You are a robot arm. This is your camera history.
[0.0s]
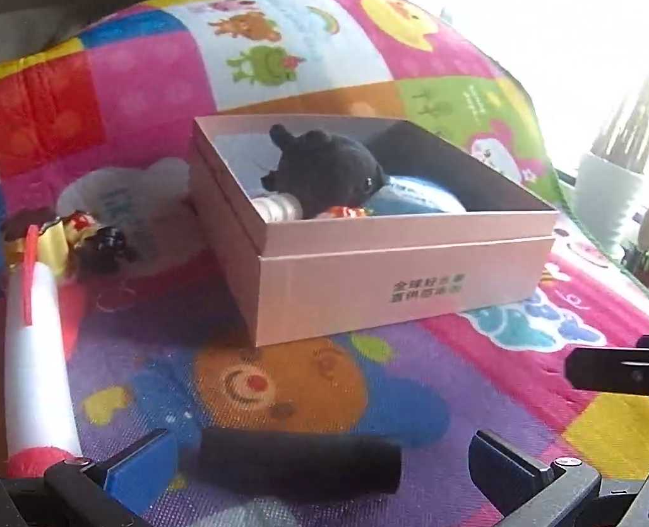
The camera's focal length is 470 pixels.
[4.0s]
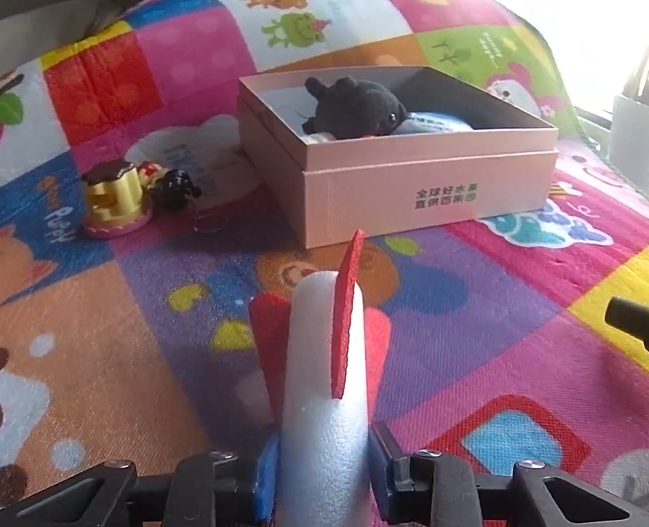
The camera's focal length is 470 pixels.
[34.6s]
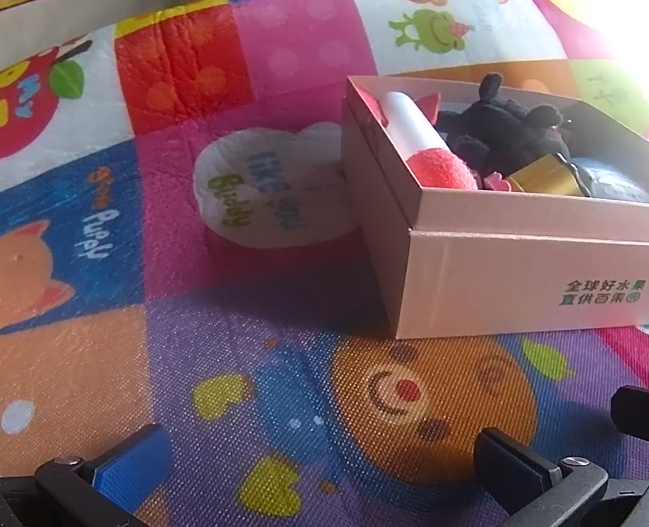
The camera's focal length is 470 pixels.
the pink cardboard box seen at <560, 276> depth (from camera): 18 centimeters.
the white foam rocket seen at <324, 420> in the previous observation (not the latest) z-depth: 12 centimeters.
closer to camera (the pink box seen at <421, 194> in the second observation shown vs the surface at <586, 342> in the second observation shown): The surface at <586, 342> in the second observation shown.
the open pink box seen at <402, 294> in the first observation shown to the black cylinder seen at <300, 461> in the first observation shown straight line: 12 centimeters.
